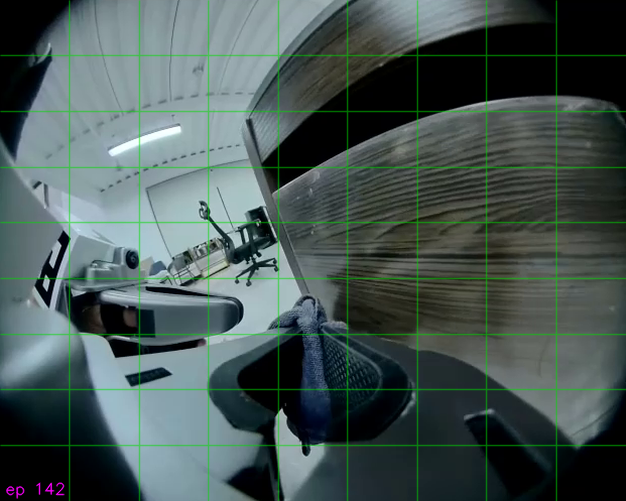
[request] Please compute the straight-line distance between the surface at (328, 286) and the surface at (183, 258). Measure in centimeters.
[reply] 410 centimetres.
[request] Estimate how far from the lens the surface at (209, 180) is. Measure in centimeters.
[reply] 319 centimetres.
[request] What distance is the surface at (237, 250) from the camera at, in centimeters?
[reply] 178 centimetres.
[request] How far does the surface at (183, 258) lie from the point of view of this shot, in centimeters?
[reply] 291 centimetres.
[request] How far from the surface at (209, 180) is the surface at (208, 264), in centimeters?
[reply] 209 centimetres.
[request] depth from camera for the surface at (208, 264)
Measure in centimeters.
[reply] 314 centimetres.
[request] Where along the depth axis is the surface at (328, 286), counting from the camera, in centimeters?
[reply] 13 centimetres.
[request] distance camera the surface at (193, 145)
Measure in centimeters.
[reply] 243 centimetres.
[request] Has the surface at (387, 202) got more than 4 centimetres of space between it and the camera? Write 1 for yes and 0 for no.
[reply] 1
